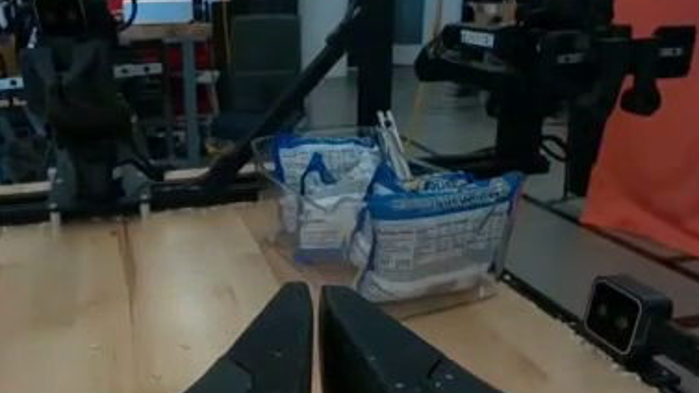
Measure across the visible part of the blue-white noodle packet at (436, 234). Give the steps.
Physical span ≈ 9.9 cm
Edges: (432, 183), (442, 292)
Span in pixels = √((442 − 432)² + (292 − 183)²) = 109 px
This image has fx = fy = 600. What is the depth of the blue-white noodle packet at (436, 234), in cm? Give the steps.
Distance = focal length × physical span / span in pixels = 600 × 9.9 / 109 = 54.5 cm
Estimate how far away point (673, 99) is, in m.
2.823
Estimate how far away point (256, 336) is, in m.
0.082
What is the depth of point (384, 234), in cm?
49.1
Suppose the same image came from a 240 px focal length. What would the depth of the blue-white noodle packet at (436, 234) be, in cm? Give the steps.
Distance = focal length × physical span / span in pixels = 240 × 9.9 / 109 = 21.8 cm
